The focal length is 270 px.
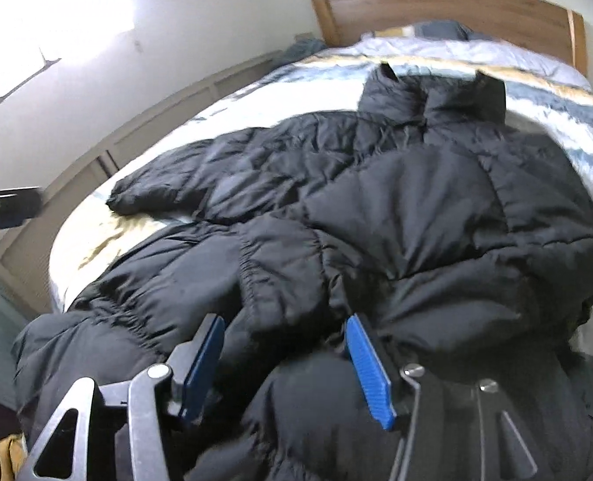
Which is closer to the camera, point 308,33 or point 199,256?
point 199,256

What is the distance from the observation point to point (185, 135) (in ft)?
2.549

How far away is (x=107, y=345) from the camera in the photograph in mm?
171

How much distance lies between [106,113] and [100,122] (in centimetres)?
5.5

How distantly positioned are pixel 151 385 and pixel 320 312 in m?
0.107

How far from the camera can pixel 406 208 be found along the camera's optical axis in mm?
169

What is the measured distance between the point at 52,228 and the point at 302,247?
145.0cm

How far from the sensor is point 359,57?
1174mm

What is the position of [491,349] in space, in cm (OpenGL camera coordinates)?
(10.6, -5.7, -10.9)

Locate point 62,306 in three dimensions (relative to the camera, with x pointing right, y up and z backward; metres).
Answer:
(-0.447, -0.122, -0.359)

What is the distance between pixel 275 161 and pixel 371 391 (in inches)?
12.87

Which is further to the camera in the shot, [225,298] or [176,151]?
[176,151]

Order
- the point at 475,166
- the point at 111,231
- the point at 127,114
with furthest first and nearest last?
the point at 127,114
the point at 111,231
the point at 475,166

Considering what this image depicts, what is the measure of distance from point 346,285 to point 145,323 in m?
0.161

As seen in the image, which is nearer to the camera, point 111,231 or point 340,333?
point 340,333

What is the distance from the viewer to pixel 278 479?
9.3 centimetres

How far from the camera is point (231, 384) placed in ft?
0.460

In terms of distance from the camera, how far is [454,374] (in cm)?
11.3

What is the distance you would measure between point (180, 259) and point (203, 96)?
1648 millimetres

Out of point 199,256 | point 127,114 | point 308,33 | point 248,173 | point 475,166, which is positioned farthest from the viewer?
point 308,33

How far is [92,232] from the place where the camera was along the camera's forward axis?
483mm

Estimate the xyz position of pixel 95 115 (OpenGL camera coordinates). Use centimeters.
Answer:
(-100.4, 65.0, -97.7)

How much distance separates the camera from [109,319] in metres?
0.210
